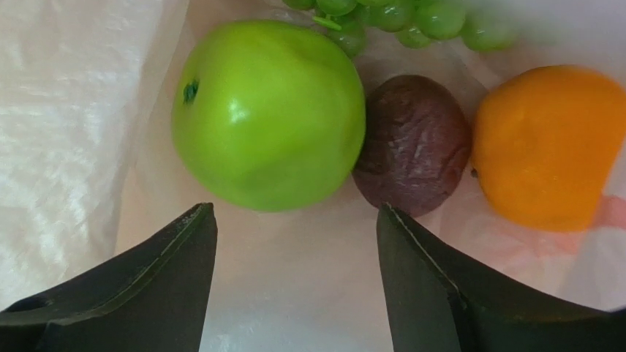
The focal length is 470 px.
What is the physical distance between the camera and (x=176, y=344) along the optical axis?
10.3 centimetres

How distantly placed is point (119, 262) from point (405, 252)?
0.204 feet

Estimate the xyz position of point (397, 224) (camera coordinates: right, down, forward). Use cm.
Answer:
(2.2, 1.2, 12.2)

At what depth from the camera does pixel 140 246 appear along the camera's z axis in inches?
4.16

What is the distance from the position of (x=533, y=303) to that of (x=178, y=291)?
7.1 cm

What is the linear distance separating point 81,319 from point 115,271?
0.03 metres

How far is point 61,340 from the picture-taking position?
0.05 meters

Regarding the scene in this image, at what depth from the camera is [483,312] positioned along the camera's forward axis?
0.222ft

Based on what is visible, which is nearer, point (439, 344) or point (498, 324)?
point (498, 324)

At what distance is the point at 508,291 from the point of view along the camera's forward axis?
0.08 m

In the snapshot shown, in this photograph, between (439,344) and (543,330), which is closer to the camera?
(543,330)

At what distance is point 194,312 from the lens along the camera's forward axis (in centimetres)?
12.1

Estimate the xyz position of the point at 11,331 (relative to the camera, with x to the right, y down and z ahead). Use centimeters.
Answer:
(-2.9, 1.5, 4.5)

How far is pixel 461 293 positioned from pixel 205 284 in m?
0.08

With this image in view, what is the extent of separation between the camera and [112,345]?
0.07 metres

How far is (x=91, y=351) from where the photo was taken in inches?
2.45
